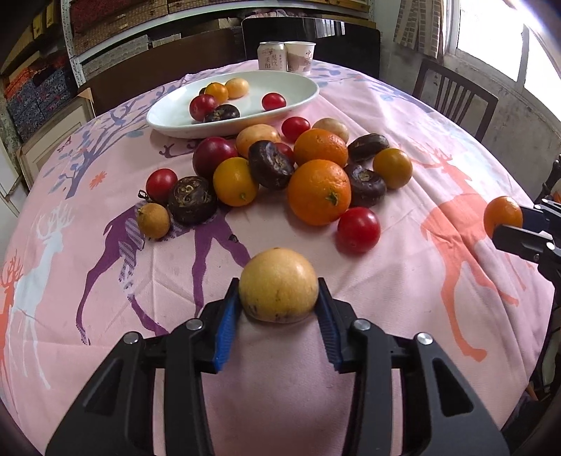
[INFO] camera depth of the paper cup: 0.366 m
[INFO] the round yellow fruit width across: 0.040 m
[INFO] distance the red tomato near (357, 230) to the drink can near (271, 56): 0.442 m
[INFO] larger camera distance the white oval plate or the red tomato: The white oval plate
